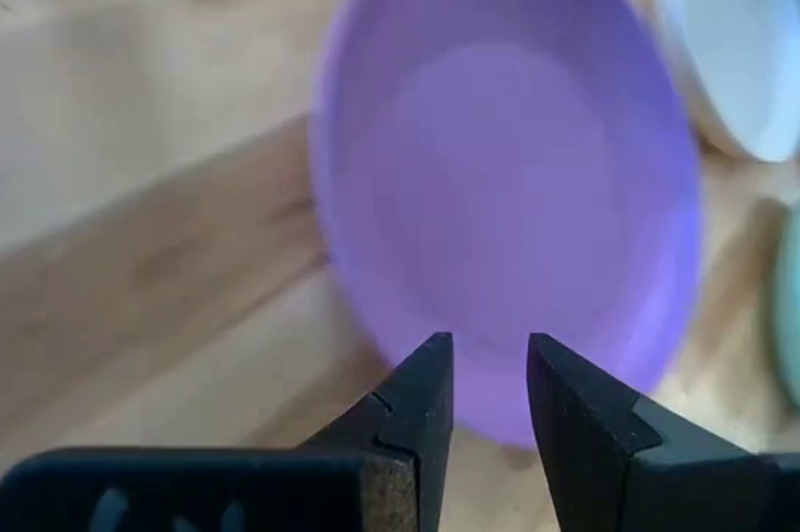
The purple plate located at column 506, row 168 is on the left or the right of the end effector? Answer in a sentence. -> The purple plate located at column 506, row 168 lies to the gripper's right.
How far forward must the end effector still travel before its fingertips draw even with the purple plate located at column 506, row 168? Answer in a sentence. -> Projected onto the approach axis, the distance from the fingertips to the purple plate located at column 506, row 168 comes to 109 millimetres.
